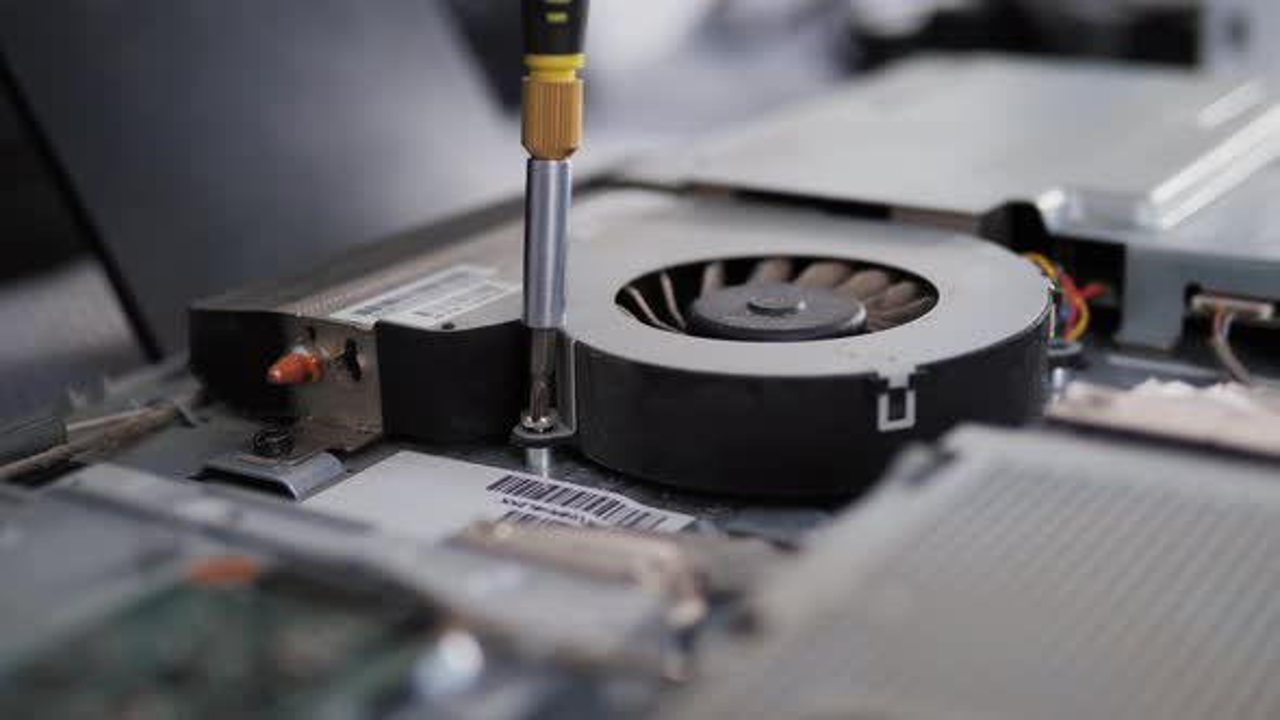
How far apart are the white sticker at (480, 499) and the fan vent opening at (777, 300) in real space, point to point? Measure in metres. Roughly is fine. 0.06 m
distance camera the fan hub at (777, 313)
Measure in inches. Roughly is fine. 17 in
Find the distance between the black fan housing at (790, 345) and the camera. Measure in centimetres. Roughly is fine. 40 cm
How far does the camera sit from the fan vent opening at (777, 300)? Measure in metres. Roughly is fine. 0.43 m
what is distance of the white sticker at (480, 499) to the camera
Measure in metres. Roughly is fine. 0.40 m
